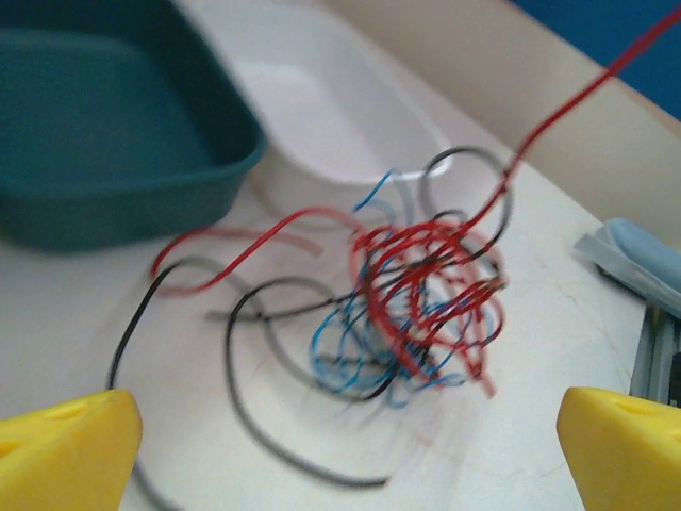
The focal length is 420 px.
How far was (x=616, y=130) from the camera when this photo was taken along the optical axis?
542mm

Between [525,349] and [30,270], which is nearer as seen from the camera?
[30,270]

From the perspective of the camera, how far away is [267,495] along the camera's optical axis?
7.89 inches

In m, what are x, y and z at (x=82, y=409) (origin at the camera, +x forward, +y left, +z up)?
(0.081, 0.051, -0.030)

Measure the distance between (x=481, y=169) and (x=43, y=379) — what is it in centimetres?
46.0

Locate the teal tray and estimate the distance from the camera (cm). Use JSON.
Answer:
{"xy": [108, 138], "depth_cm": 29.9}

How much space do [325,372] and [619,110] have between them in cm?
52.7

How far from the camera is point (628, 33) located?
496 mm

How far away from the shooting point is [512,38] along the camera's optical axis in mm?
568

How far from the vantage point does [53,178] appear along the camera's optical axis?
0.260 meters

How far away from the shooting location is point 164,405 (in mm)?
208

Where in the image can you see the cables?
(414, 297)

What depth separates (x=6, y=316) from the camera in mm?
205

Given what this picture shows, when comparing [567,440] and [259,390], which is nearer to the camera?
[567,440]

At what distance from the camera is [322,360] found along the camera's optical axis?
25.8 centimetres

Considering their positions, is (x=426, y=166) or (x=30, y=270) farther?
(x=426, y=166)

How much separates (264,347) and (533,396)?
201mm

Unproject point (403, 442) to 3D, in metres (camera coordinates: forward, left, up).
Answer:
(0.244, -0.037, -0.110)

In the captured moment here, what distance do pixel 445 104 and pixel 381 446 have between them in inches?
18.97
